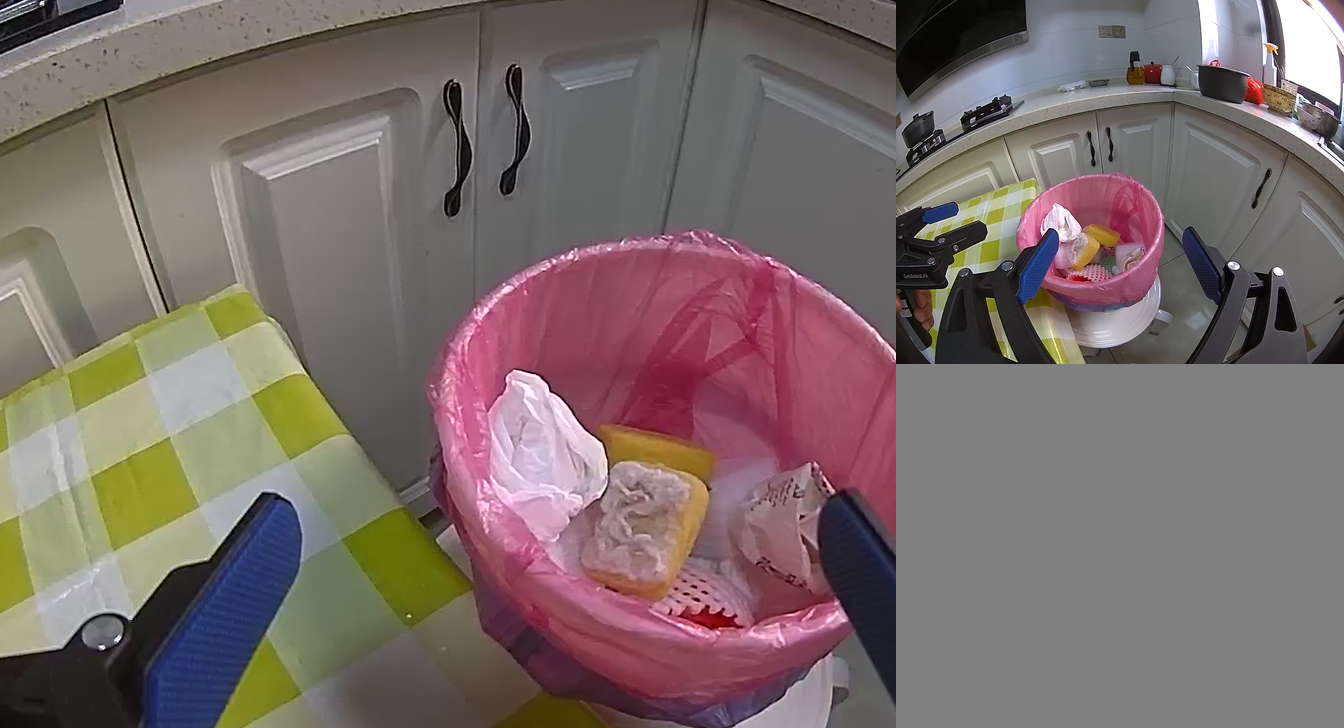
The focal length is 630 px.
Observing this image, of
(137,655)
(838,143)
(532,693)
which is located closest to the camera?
(137,655)

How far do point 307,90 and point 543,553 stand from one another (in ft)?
1.162

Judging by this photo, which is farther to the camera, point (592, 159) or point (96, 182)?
point (592, 159)

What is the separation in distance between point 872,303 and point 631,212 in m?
0.314

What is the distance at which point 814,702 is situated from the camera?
13.17 inches

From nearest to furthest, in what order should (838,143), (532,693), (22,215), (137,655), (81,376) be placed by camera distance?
(137,655)
(532,693)
(22,215)
(81,376)
(838,143)

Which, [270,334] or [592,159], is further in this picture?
[592,159]

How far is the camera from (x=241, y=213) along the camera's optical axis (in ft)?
1.454

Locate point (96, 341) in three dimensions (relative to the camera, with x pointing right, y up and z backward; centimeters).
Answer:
(-26.8, 1.2, -42.4)

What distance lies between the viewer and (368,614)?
270mm

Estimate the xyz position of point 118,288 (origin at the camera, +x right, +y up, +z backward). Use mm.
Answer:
(-243, 49, -412)

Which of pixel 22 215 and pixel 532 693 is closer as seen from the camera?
pixel 532 693

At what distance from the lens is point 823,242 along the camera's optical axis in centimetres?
58.9

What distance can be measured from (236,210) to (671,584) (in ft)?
1.242

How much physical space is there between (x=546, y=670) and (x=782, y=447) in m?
0.223

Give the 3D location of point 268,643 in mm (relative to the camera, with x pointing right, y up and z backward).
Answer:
(-85, -126, -258)

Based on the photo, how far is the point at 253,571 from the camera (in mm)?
101

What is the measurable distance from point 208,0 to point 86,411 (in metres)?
0.259

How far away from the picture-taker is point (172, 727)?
7.3 centimetres

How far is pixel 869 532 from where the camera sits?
0.268 feet

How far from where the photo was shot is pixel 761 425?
372mm

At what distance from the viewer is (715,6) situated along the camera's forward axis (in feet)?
1.838

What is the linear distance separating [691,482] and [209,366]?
0.293m
